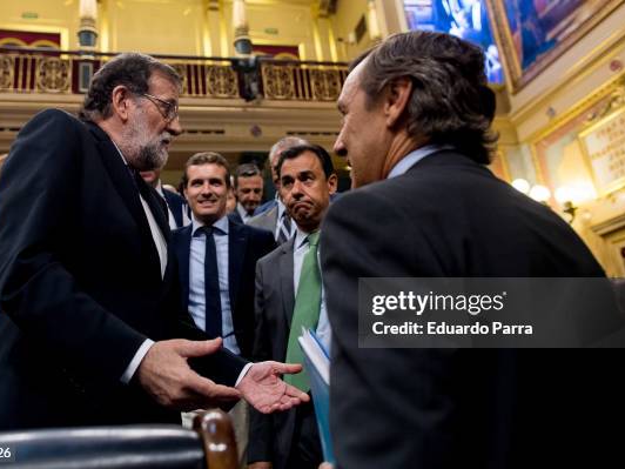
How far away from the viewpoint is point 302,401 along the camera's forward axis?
47.7 inches

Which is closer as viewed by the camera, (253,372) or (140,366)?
(140,366)

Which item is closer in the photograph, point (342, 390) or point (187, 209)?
point (342, 390)

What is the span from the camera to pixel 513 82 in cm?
884

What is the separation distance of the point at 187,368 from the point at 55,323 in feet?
0.86

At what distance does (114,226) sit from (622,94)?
7.07m

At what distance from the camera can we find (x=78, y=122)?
1242 mm

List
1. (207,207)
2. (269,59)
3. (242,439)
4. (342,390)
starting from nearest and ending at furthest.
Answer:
1. (342,390)
2. (242,439)
3. (207,207)
4. (269,59)

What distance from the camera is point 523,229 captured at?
807mm

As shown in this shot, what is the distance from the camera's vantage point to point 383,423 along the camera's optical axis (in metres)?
0.67

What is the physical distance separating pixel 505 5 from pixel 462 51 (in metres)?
8.85

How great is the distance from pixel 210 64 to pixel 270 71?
129 cm

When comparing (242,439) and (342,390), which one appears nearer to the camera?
(342,390)

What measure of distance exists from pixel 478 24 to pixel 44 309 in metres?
9.42

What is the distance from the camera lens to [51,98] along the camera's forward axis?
8.11 metres

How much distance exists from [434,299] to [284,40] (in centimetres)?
1268

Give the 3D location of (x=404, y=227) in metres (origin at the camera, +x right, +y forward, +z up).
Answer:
(0.13, 0.75, 0.01)

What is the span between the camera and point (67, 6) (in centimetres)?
1134

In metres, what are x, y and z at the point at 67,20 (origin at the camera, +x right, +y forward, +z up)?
(-5.19, 11.25, 4.53)

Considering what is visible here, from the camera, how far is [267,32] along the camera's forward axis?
12.5 m

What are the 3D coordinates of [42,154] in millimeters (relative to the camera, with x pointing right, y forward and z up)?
(-578, 1136, 171)

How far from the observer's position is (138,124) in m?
1.49

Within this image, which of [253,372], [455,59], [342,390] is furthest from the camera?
[253,372]
